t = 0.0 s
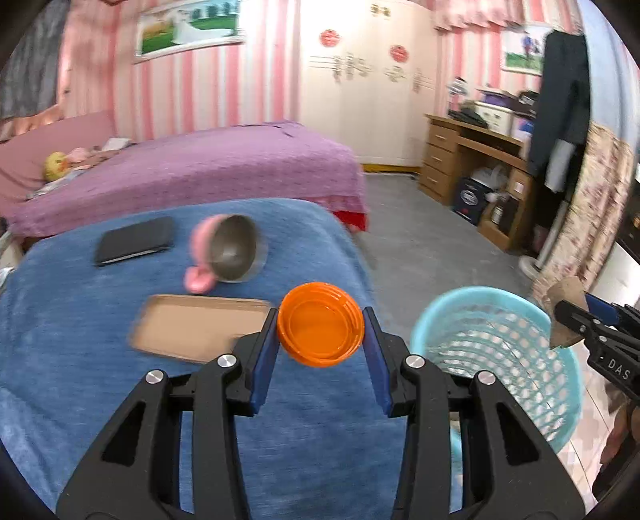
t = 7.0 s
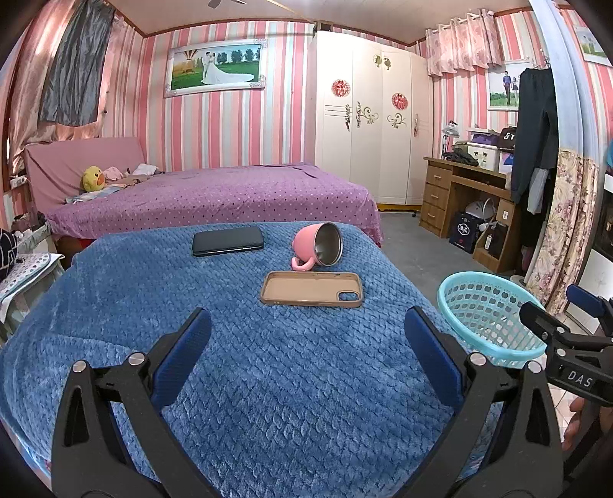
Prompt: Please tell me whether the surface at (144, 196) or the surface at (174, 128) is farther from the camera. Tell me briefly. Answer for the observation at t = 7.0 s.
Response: the surface at (174, 128)

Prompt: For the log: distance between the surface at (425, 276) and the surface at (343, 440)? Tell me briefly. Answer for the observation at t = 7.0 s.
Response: approx 1408 millimetres

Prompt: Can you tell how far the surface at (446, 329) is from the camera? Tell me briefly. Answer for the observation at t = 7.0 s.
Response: Around 263 millimetres.

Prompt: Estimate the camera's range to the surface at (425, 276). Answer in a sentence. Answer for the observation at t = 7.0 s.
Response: The surface at (425, 276) sits about 1358 millimetres away.

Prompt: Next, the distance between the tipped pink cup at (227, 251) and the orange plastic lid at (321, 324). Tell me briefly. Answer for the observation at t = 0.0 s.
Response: Approximately 226 millimetres.

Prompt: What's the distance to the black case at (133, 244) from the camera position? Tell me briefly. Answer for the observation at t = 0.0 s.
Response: Depth: 307 millimetres.

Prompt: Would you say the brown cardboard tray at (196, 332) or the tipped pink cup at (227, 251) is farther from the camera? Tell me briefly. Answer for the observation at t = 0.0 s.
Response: the tipped pink cup

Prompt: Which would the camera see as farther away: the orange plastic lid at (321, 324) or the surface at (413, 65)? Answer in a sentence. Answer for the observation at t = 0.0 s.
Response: The surface at (413, 65) is the farther one.

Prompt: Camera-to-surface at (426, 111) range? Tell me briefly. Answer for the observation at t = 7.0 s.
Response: Estimated at 2385 millimetres.

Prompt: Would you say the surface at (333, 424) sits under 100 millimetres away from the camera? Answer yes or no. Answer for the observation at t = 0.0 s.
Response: no

